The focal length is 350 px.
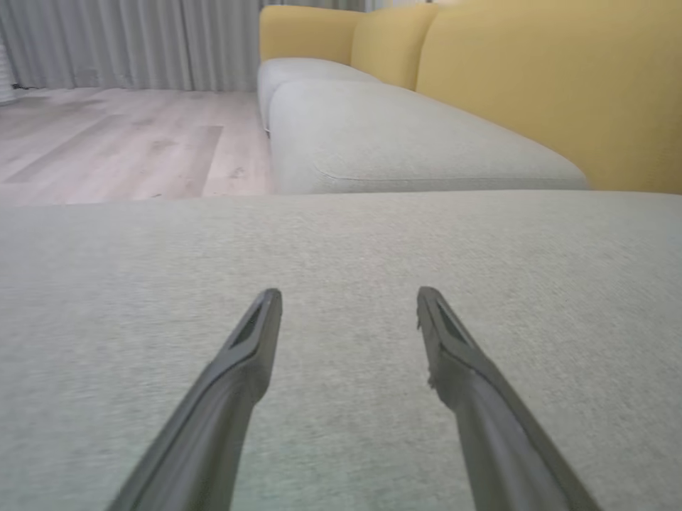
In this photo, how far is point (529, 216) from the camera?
323mm

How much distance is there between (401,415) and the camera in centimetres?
14.3

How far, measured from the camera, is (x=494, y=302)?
20.5cm

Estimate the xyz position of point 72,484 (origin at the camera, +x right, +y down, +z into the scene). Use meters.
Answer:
(-0.094, 0.080, 0.115)

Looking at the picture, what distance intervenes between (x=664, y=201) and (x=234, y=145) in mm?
1724

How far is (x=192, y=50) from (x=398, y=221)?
3.552 metres

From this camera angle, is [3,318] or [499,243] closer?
[3,318]

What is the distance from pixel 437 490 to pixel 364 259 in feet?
0.481

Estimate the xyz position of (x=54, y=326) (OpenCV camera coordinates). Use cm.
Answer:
(-14.7, 3.7, 17.6)

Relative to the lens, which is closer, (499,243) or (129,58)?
(499,243)

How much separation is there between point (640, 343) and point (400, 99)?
0.990 m

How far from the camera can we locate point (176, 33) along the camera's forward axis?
9.831 ft

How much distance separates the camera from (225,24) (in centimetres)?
303.1

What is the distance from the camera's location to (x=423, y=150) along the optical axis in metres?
0.607

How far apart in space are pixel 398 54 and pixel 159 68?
8.144 ft

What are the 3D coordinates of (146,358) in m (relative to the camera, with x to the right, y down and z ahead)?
(-0.091, 0.048, 0.161)

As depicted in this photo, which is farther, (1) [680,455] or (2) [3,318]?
(2) [3,318]

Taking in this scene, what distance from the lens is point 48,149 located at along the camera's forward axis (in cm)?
158.6

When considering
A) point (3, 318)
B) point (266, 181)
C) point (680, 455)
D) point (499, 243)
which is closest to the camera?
point (680, 455)

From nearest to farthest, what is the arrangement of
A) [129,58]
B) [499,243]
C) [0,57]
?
[499,243] < [0,57] < [129,58]

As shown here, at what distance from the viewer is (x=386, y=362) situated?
0.540 ft

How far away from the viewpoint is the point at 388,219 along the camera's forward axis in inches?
11.93

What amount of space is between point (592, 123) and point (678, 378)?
0.705 meters
